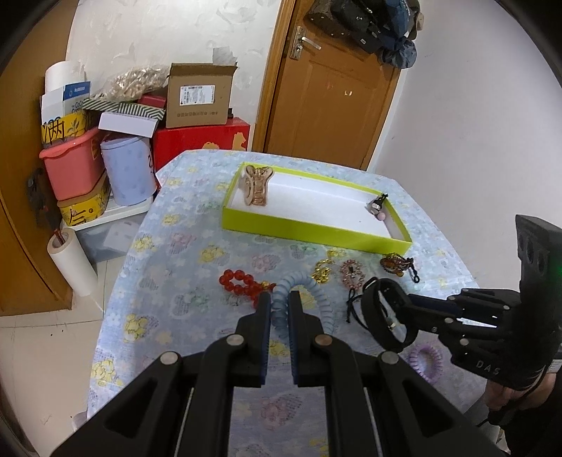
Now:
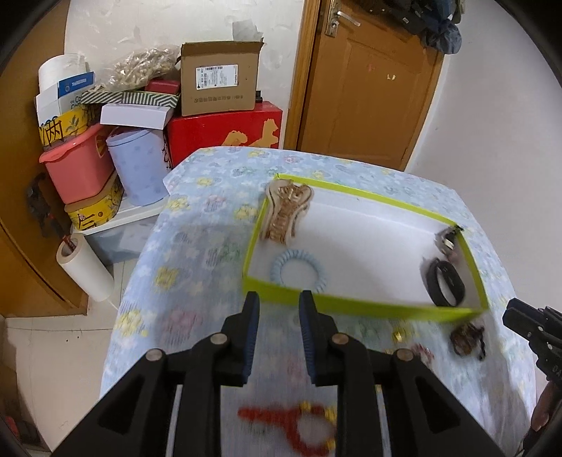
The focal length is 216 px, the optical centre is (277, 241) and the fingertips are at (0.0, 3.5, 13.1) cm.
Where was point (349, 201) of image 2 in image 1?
[296, 180]
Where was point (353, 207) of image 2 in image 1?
[301, 186]
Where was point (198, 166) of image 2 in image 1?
[187, 161]
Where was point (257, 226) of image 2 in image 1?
[231, 188]
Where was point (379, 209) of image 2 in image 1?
[321, 186]
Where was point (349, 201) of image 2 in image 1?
[295, 180]
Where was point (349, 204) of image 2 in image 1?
[296, 183]
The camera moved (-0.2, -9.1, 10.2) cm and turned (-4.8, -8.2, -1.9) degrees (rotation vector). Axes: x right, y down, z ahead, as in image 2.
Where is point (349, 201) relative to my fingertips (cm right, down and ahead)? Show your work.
Match in image 1: (296, 180)
Lens distortion: small
Without the rotation = (296, 180) rotated by (4.8, 8.2, 1.9) degrees = (331, 159)
Parallax in y = 159 - 201 = -42 px
Pixels from centre = 159 - 241 = -82 px
Depth = (focal length · move down - pixels from centre · move ahead) / parallax = (216 · (-9.1) - (-82) · 10.2) / (-42) = (-1965.6 - (-836.4)) / (-42) = -1129.2 / (-42) = 26.9 cm
Right of the camera ≈ 9.4 cm
Down from the camera ≈ -5.2 cm
Offset = (right, down, depth) - fingertips = (9.4, -5.2, 26.9) - (0.0, 3.5, 13.1) = (9.4, -8.7, 13.8) cm
Between the fingers? no
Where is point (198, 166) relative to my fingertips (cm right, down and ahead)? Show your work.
Match in image 1: (187, 161)
Lens distortion: too large to triangulate
Estimated depth ≈ 30.9 cm
Right of the camera ≈ -12.4 cm
Down from the camera ≈ -11.6 cm
Offset = (right, down, depth) - fingertips = (-12.4, -11.6, 30.9) - (0.0, 3.5, 13.1) = (-12.4, -15.1, 17.8) cm
Between the fingers? no
